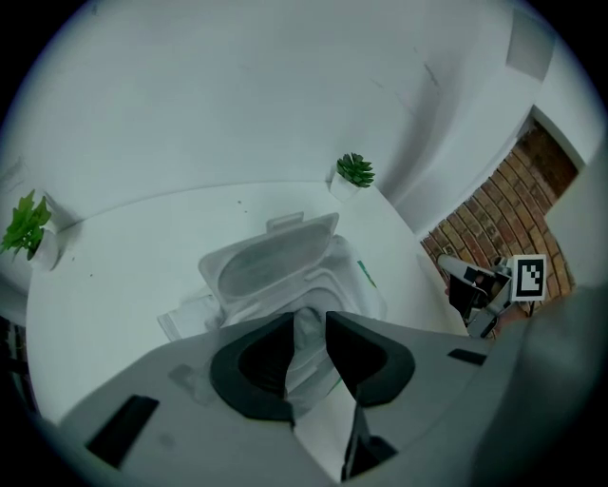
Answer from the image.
[request] Between the spot at pixel [273, 218] and the spot at pixel [323, 167], what's closest to the camera?
[reply] spot at pixel [273, 218]
[request] Is distance camera to the spot at pixel [370, 216] smaller than 100 mm? Reply YES or NO.
[reply] NO
[request] Out of the spot at pixel [324, 152] and the spot at pixel [197, 222], which is closer in?
[reply] spot at pixel [197, 222]
[request] Please give distance of the spot at pixel [396, 200] from the spot at pixel [323, 167]. Answer in mm.
[reply] 450
